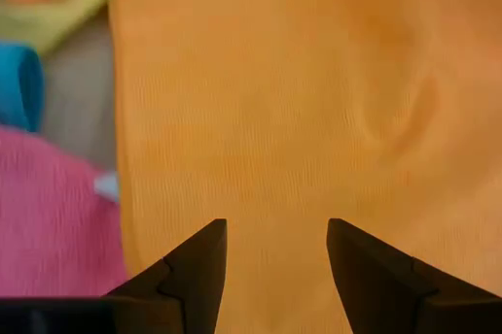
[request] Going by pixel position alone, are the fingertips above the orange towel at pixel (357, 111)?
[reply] no
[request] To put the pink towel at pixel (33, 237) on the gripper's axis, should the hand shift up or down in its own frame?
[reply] down
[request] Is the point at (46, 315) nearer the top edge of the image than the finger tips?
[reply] no
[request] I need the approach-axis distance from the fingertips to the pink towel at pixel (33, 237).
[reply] 32 millimetres
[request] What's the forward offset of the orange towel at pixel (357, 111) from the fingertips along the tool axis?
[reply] 110 millimetres
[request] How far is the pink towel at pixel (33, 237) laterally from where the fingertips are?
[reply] 114 millimetres left
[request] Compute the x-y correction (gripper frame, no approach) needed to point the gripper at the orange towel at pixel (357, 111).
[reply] 56 millimetres right; 24 millimetres up
